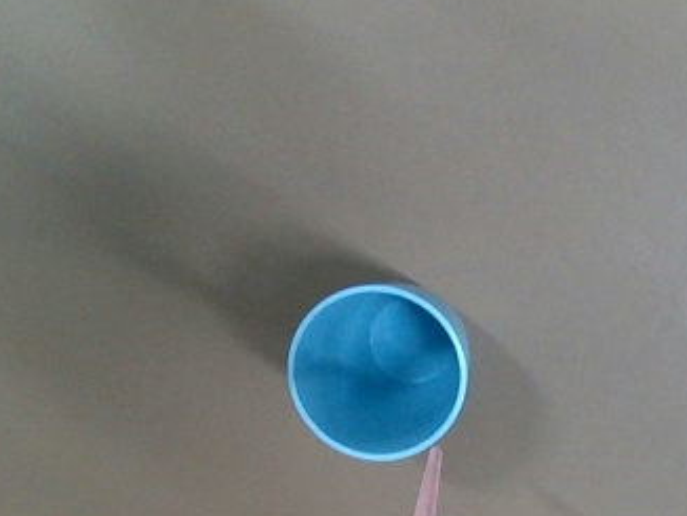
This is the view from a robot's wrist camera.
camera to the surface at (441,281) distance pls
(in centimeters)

Roughly 44.3cm.

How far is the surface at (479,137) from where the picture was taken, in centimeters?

43.3cm or so.

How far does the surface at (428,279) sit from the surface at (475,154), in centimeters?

Around 7.0cm, point to point.

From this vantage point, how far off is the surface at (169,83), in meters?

I'd say 0.474m.

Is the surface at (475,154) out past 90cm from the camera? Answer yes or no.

No.

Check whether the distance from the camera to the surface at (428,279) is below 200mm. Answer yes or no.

No.

